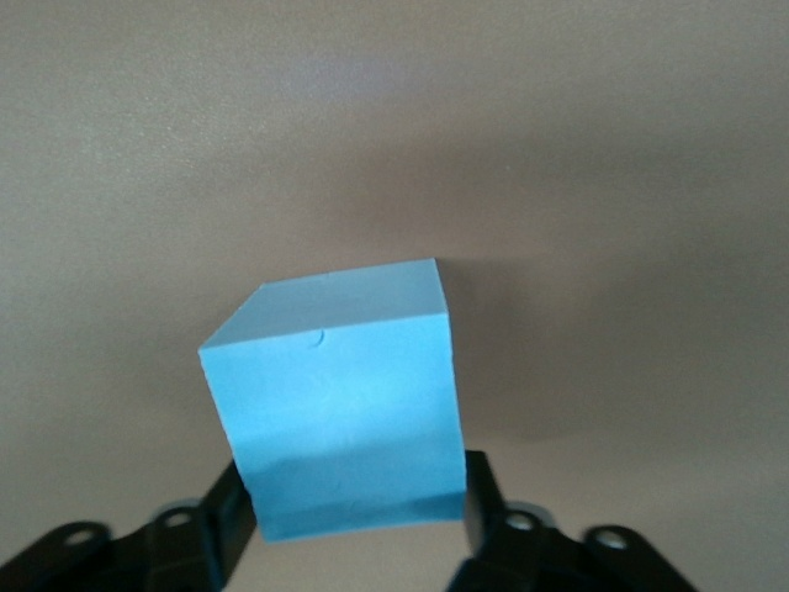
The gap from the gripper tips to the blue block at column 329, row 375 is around 6.0 centimeters.
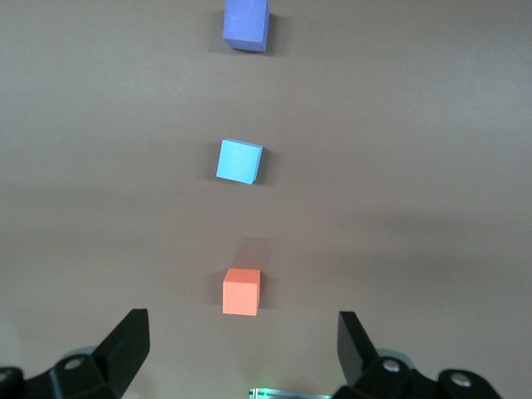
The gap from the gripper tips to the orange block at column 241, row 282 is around 41.7 centimeters.
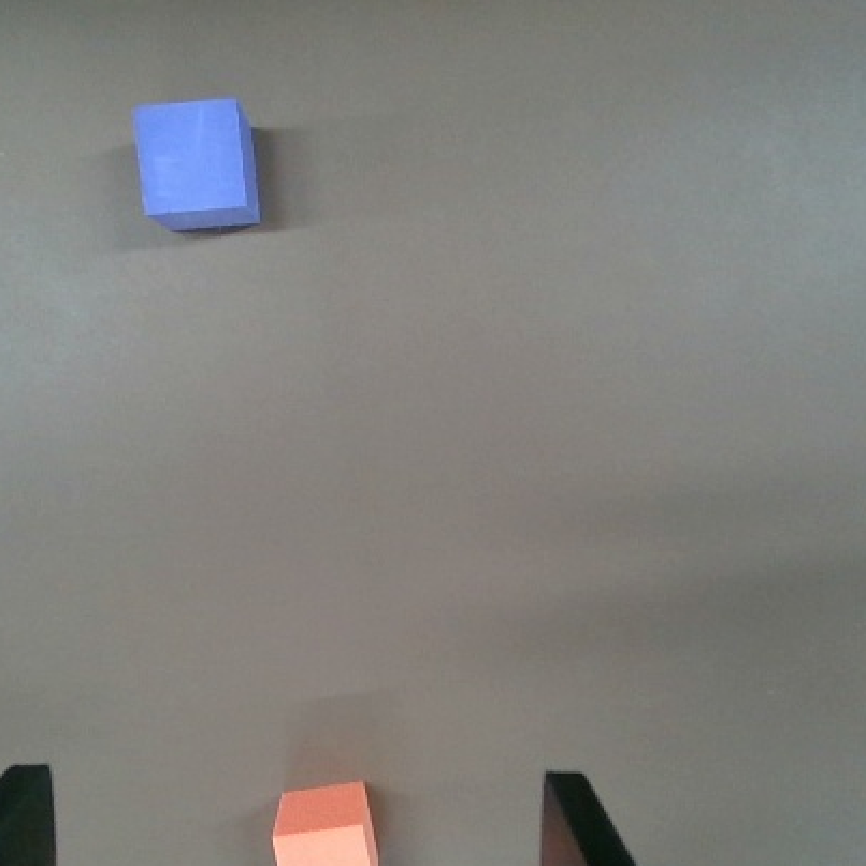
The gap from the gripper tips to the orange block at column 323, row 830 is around 41.2 centimeters.
